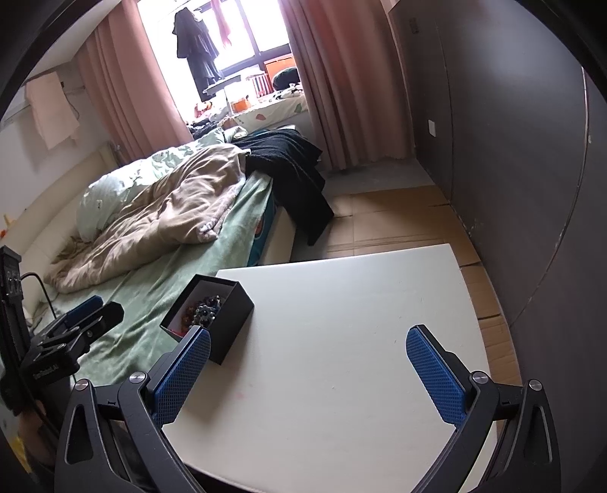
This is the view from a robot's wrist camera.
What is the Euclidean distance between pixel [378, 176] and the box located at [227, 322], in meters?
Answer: 1.47
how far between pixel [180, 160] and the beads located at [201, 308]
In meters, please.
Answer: 1.31
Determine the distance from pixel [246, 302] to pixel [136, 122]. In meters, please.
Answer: 2.19
